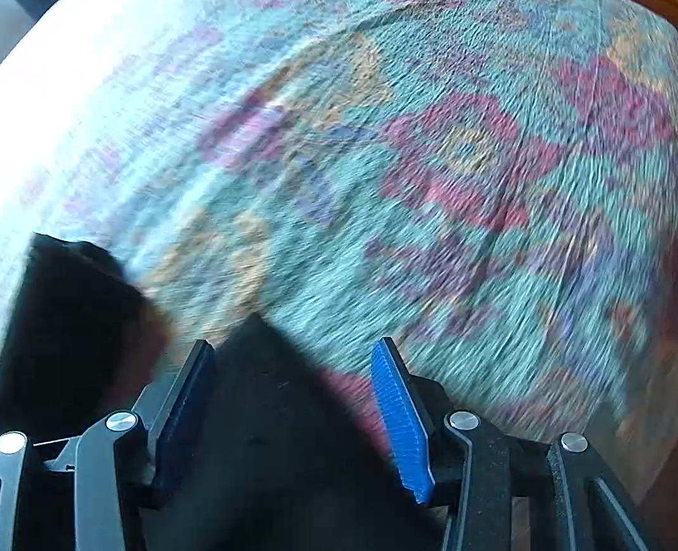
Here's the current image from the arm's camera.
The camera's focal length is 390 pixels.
- Find the bed cover and give the pixel. (Use absent if it's out of view.)
- (419, 144)
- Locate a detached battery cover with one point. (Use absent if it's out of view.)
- absent
- How far into the scene is the spot at pixel (370, 524), counting from the camera? I need it in meters.
- 0.12m
- Give the depth of the spot at pixel (364, 225) relative to the camera. I need it in meters.
- 0.18m
